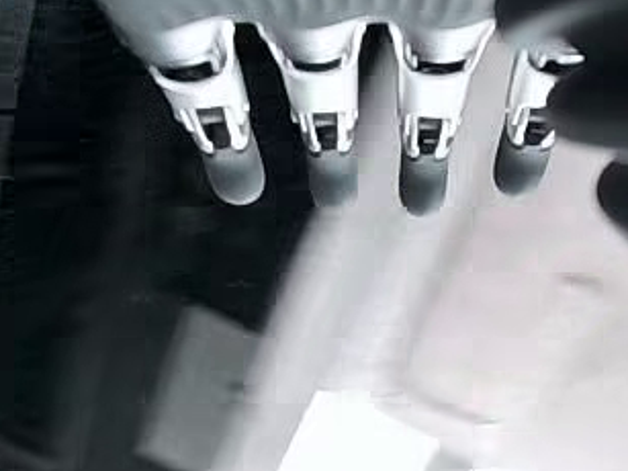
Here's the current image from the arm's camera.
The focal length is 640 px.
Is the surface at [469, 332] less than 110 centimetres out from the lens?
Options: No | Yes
Yes
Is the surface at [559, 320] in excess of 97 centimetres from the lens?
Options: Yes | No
No
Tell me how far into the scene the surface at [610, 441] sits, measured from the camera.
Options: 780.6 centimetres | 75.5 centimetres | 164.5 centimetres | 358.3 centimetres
75.5 centimetres
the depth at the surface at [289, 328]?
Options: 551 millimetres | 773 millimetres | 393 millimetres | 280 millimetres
280 millimetres
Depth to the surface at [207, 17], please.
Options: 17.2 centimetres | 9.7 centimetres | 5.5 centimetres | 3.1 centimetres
9.7 centimetres
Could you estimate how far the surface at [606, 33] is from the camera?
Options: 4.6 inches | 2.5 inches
2.5 inches
